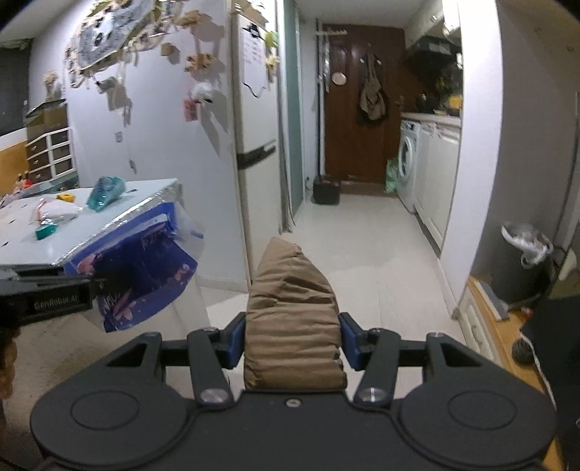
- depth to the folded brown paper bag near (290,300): 12 centimeters
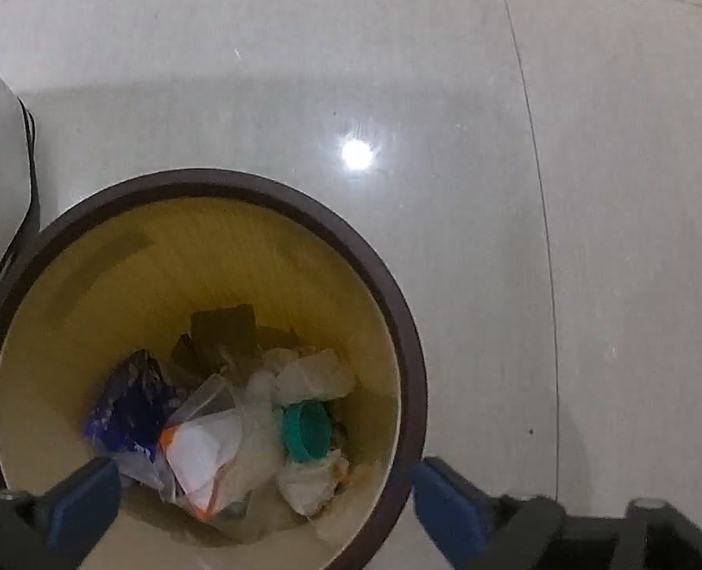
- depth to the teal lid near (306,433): 46 centimeters
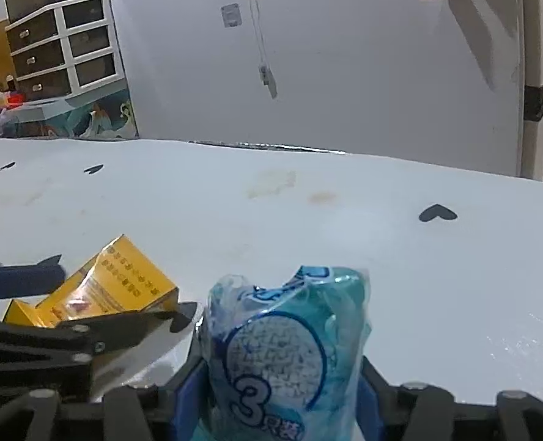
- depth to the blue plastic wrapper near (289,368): 11 centimeters
